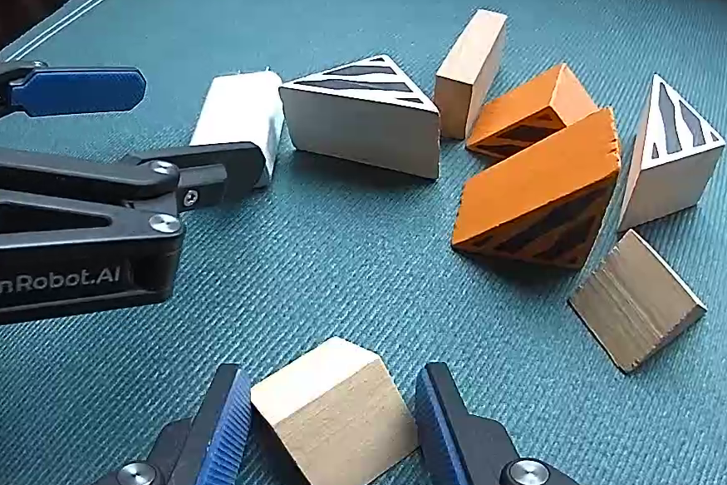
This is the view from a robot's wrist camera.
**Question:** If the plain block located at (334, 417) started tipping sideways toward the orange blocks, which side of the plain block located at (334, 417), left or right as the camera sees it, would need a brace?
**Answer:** right

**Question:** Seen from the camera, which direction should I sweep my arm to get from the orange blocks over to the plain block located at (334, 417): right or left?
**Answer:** left

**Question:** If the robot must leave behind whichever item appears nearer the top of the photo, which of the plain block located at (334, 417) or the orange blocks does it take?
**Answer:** the plain block

